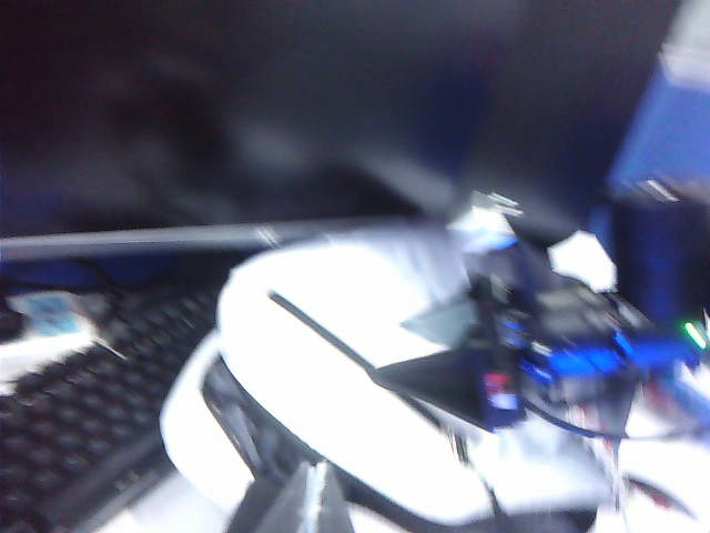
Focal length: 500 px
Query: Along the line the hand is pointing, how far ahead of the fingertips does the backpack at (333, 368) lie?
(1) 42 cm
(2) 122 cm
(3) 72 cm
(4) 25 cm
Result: 4
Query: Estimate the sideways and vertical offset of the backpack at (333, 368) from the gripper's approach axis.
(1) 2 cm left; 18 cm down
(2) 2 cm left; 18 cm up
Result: 1
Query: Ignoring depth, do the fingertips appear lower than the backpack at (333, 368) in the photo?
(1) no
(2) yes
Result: 2
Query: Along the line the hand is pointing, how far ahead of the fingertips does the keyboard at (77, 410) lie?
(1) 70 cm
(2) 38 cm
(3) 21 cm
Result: 3
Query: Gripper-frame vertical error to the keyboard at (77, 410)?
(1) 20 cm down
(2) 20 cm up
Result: 1
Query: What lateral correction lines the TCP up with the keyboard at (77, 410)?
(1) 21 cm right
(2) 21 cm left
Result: 2
